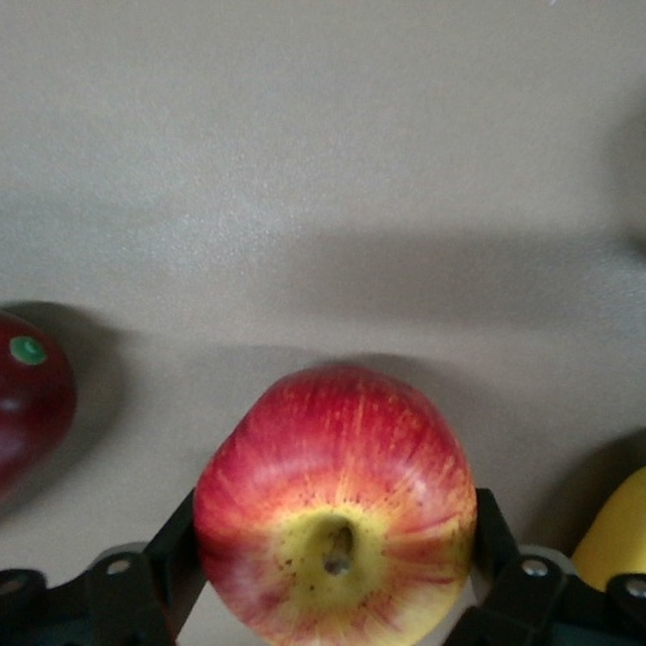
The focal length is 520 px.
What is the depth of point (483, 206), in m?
0.168
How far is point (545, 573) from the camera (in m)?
0.108
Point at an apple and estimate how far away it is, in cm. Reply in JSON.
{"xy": [335, 508], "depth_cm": 11.8}
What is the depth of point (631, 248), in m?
0.168
